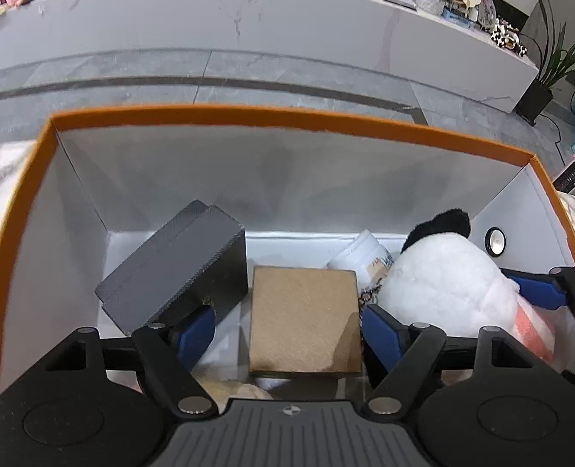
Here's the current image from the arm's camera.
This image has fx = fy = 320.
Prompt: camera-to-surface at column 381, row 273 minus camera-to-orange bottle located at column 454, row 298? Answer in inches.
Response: I can't spot any orange bottle.

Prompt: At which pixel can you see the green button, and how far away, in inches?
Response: This image doesn't seem to have a green button in it.

Prompt: Judging from the image, how far is the dark grey ribbed case located at column 172, row 267 from the surface at column 409, row 113? Answer in inches.
Response: I'd say 44.3 inches.

